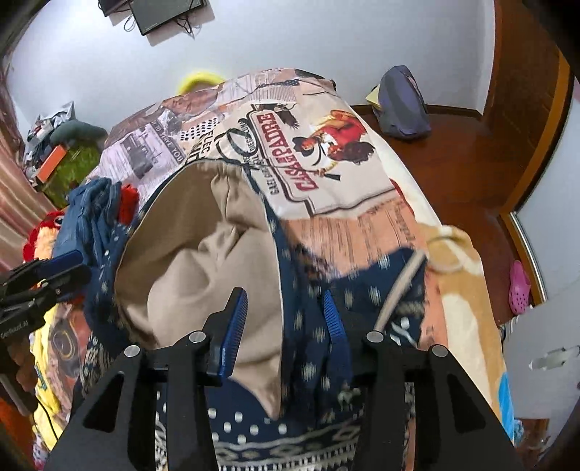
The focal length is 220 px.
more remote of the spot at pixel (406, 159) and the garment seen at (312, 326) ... spot at pixel (406, 159)
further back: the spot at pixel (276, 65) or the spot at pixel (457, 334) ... spot at pixel (276, 65)
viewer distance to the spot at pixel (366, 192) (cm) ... 32.2
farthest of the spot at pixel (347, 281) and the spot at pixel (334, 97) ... spot at pixel (334, 97)
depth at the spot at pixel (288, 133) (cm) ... 42.5
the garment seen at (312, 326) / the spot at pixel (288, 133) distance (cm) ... 39.2
